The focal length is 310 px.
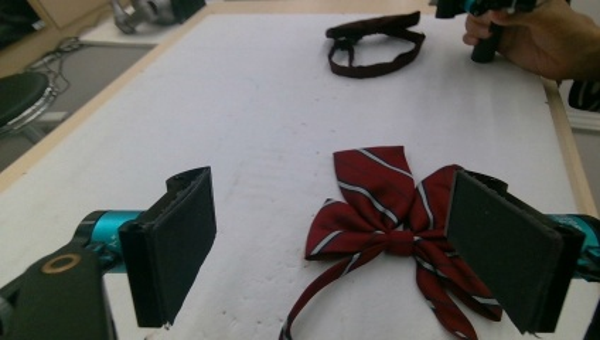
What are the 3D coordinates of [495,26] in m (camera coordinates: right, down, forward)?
(0.204, -0.149, 0.317)

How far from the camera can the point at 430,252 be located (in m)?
0.194

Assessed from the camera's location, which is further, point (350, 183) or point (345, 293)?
point (350, 183)

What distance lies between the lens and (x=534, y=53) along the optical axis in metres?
0.313

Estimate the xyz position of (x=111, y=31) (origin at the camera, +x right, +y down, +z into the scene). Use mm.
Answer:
(-1423, -1037, 2293)

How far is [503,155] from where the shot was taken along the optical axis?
0.849 feet

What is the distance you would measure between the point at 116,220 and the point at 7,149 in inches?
77.66

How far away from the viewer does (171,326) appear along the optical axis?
0.203m

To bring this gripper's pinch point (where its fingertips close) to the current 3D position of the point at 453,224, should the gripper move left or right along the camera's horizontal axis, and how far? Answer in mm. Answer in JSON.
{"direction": "right", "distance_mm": 37}

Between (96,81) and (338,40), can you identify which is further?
(96,81)

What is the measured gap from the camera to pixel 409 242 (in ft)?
0.668

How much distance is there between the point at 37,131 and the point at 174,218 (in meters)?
1.343

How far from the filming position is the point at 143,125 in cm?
35.9

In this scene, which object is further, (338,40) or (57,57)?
(57,57)

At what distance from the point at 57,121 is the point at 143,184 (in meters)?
1.592

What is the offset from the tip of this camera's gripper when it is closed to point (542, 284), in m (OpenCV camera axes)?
(0.040, 0.016, -0.052)

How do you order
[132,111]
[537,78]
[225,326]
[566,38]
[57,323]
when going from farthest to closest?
1. [132,111]
2. [537,78]
3. [566,38]
4. [225,326]
5. [57,323]

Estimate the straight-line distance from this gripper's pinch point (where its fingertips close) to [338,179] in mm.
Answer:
148

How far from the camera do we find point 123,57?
2.036m

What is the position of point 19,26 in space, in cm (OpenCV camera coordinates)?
(-191.5, -97.8, 208.6)

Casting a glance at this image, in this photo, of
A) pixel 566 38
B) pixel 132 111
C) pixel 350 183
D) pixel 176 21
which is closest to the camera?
pixel 350 183

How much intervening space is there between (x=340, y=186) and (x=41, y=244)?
0.859 ft

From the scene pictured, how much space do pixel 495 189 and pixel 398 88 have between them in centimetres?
28.3

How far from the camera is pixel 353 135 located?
11.78 inches

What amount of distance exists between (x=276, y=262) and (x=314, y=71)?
0.253 metres

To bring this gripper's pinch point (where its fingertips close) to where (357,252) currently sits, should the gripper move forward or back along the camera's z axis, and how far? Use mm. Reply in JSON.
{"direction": "forward", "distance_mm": 93}

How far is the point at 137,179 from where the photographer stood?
301 millimetres
